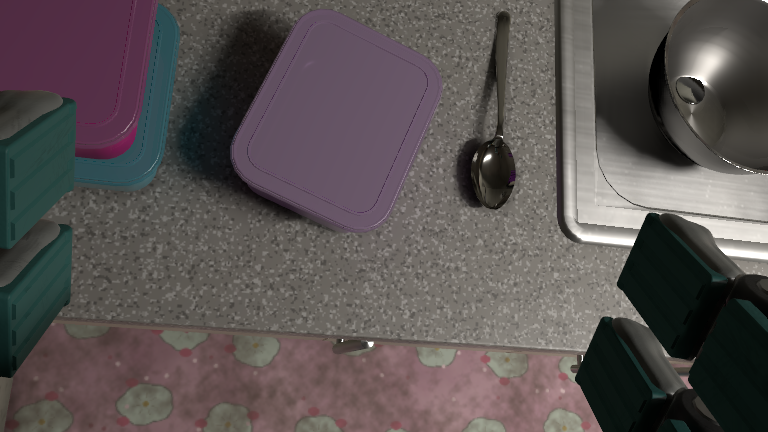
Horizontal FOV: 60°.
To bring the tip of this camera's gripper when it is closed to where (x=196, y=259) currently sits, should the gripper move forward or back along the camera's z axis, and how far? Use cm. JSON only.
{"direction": "forward", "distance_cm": 34.5}

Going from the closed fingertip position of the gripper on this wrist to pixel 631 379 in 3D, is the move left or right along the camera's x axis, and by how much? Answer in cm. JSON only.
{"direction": "right", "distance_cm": 5.8}

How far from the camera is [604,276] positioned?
22.23 inches

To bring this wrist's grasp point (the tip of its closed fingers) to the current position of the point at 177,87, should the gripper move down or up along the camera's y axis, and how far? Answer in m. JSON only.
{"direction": "up", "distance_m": 0.109}

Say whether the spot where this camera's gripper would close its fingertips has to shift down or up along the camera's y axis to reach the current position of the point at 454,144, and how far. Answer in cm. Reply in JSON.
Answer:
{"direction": "up", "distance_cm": 6.9}

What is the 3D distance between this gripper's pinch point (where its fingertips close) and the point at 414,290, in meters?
0.381

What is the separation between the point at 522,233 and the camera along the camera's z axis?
0.557 m

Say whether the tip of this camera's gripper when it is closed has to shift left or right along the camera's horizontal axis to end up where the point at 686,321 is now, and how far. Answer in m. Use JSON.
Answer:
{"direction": "right", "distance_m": 0.064}

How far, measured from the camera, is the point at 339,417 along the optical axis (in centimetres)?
137.2

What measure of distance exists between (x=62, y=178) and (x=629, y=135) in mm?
770

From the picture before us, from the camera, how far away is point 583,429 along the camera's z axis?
1.482 meters

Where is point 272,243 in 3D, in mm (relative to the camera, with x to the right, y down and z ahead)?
(-85, 21, 508)

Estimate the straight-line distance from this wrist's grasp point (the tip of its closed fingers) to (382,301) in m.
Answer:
0.373

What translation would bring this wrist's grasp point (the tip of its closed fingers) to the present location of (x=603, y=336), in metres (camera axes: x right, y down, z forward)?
(0.057, 0.019, 0.007)

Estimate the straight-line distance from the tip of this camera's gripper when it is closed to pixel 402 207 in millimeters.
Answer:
391

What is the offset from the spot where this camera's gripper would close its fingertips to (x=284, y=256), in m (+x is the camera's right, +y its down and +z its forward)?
(-0.070, 0.022, 0.360)

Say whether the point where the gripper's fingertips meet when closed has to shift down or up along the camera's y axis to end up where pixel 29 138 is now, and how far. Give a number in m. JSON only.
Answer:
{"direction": "up", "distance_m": 0.022}

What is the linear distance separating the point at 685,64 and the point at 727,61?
0.052 m

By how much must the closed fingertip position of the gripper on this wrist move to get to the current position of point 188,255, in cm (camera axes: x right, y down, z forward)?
(-13.8, 2.0, 34.4)

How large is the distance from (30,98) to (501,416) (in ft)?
4.719
